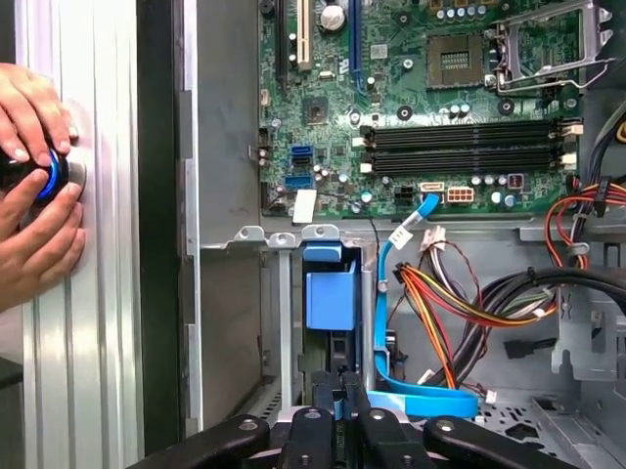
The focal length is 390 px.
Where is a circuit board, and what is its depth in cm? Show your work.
Pixel: (414, 73)
Edge pixels: (259, 109), (580, 109)
Size in pixels = 580 - 259 = 321 px
True size ≈ 24.5 cm
Distance = focal length * true size / size in pixels = 390 * 24.5 / 321 = 29.8 cm
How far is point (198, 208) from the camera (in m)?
0.179
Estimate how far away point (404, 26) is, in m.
0.303
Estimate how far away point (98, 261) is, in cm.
38.0
